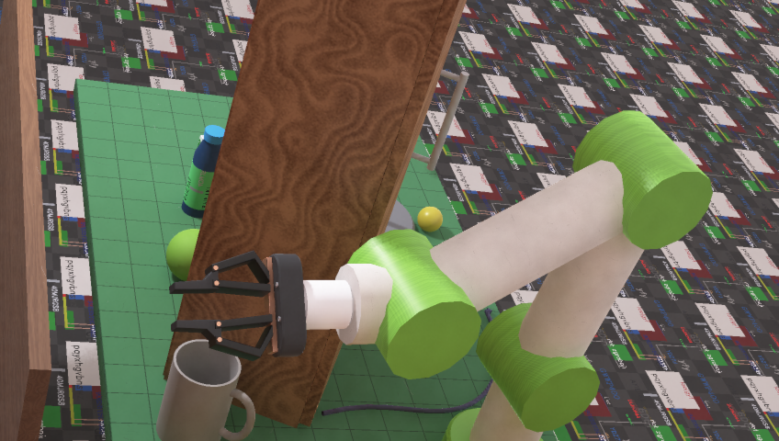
Tell me how far into the scene the ball seen at 430,219 sits, measured from the camera. In feet, please. Return JSON.
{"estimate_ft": 6.6}
If you measured straight from the spot at pixel 170,119 to the ball seen at 430,219 with a ruler, what would you get in feet? Return JSON.
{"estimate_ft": 1.5}
Give me the range from the camera to the bottle seen at 202,172. In feet, please. Return JSON.
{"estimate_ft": 6.1}
Depth ordering question: the spot at pixel 170,119 in front of the mug seen at 200,401 relative to the camera? Return JSON.
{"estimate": false}
How much distance lies between the mug seen at 200,401 and the bottle seen at 202,172, point to point in feet? Return JSON.
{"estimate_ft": 1.5}
The spot at pixel 710,386 and the spot at pixel 360,141: which one is nearer to the camera? Return JSON.
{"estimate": "spot at pixel 360,141"}
i need the depth for the spot at pixel 191,254
In feet, please. Return JSON.
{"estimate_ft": 5.7}
